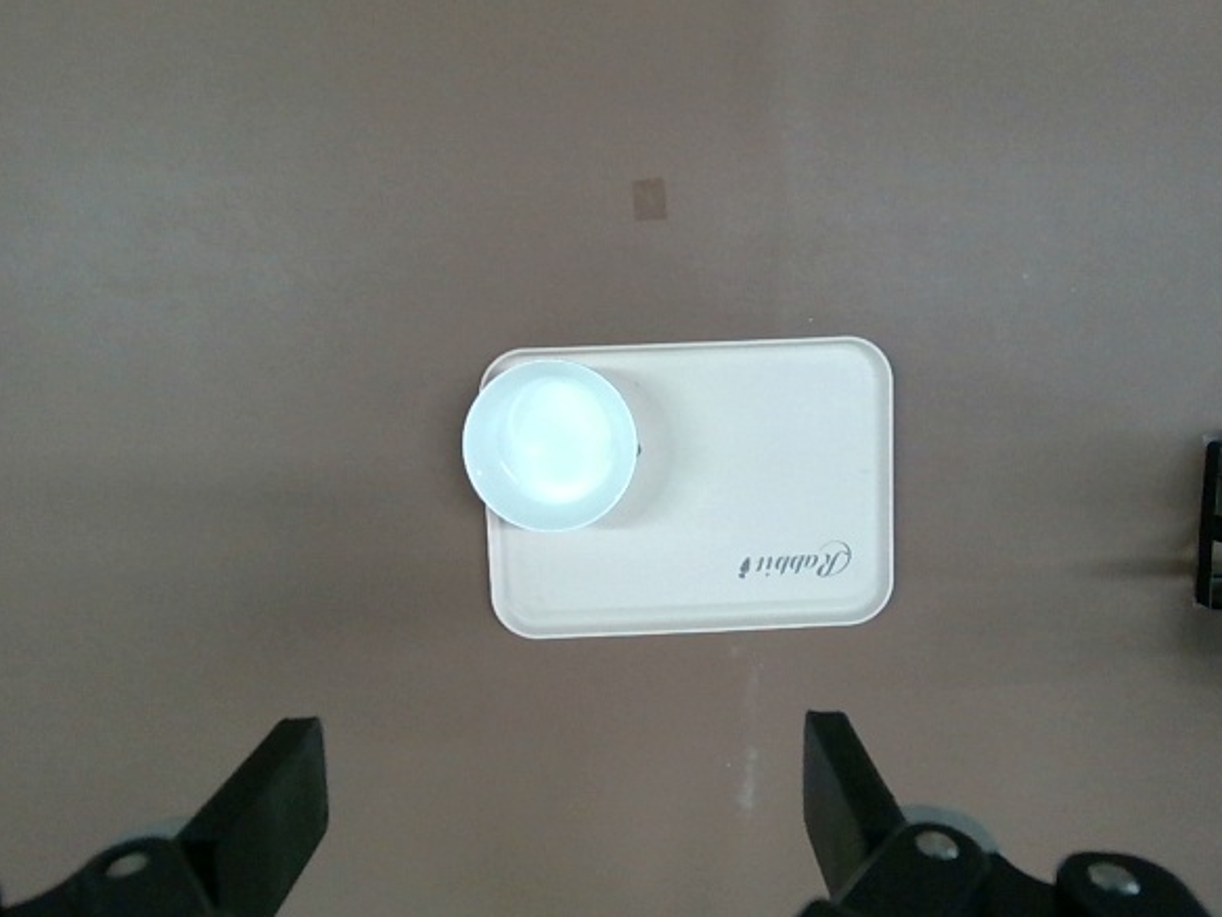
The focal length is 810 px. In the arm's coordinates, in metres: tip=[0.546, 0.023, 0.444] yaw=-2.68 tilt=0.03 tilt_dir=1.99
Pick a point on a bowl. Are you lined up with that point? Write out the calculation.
Bowl: at (551, 430)
Going straight down, the gripper lands at: (606, 443)
Offset right in the image ≈ -0.040 m
Offset up in the image ≈ 0.010 m
Image right, in the arm's axes = (cos(yaw), sin(yaw)) = (cos(-2.68), sin(-2.68)) = (-0.895, -0.445)
Image up, in the arm's axes = (-sin(yaw), cos(yaw)) = (0.445, -0.895)
Move = offset right × image right + offset up × image up = -0.040 × (-0.895, -0.445) + 0.010 × (0.445, -0.895) = (0.040, 0.009) m
Goal = tip + move = (0.546, 0.023) + (0.040, 0.009) = (0.586, 0.032) m
Length of the move = √(0.040² + 0.009²) = 0.041 m
Lined up (within 0.02 m)? 0.041 ≥ 0.02, so no
